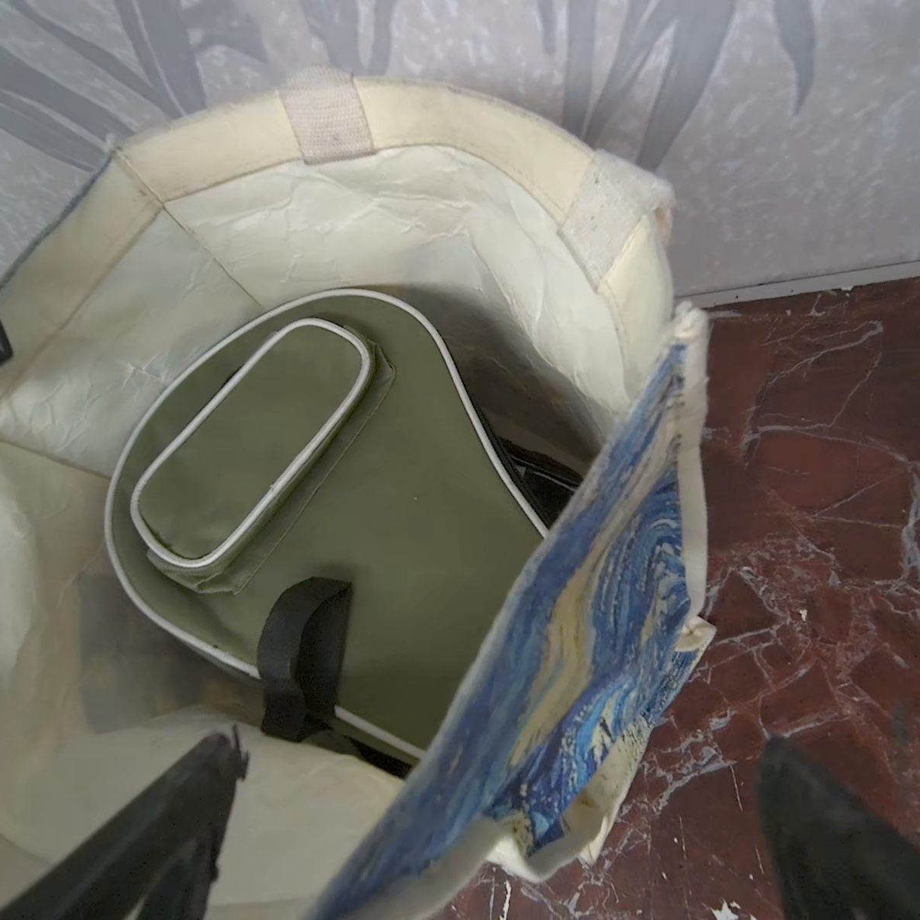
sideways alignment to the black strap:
83 millimetres left
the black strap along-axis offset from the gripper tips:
101 millimetres
